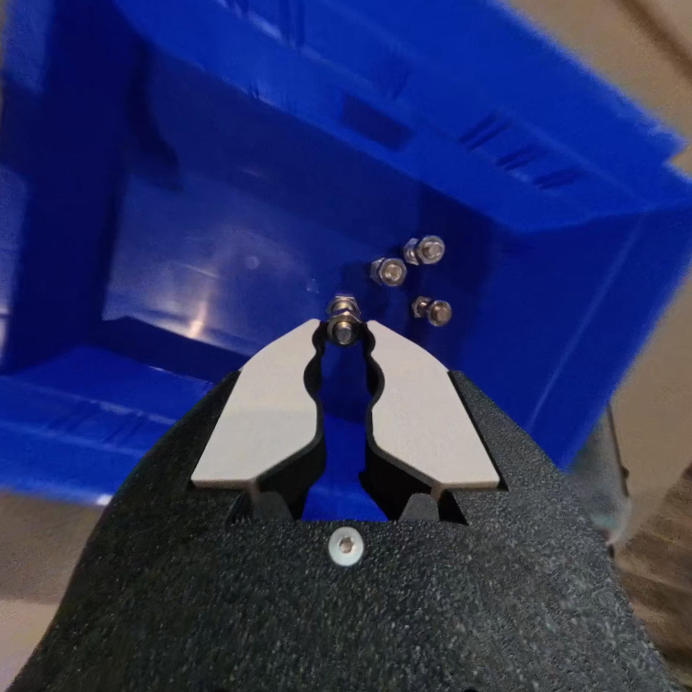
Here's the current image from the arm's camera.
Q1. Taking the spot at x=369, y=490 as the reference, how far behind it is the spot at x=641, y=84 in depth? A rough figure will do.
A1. 3 cm.

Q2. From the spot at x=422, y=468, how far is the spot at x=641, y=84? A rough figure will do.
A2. 31 cm.

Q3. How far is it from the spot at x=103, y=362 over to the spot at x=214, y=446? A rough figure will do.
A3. 17 cm.

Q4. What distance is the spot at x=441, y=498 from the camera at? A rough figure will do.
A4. 6 cm.

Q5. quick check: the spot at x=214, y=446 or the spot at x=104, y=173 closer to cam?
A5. The spot at x=214, y=446.

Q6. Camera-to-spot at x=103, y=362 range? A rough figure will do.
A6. 19 cm.

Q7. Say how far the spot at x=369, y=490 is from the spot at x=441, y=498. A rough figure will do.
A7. 12 cm.

